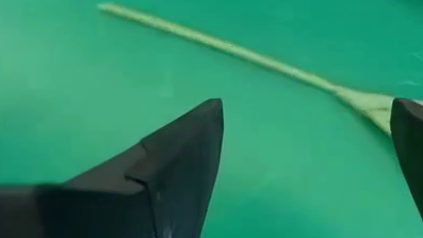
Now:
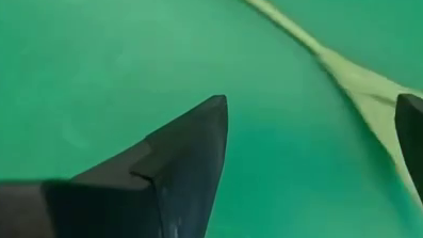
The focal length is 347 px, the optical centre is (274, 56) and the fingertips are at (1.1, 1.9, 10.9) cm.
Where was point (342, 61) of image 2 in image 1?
[353, 92]
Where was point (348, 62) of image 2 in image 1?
[357, 92]
